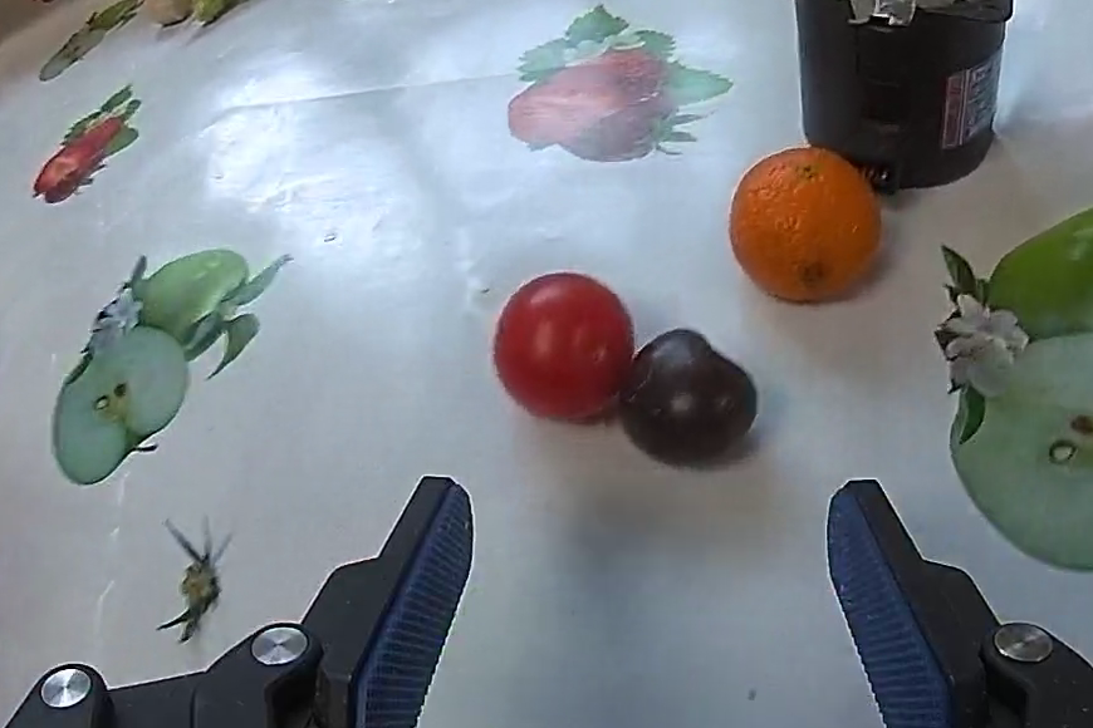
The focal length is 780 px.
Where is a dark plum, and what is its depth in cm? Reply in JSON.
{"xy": [689, 397], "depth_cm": 15.0}
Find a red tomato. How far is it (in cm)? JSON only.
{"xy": [564, 347], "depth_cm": 15.6}
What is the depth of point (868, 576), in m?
0.10
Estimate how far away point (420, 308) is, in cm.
20.1
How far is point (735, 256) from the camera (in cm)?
18.4
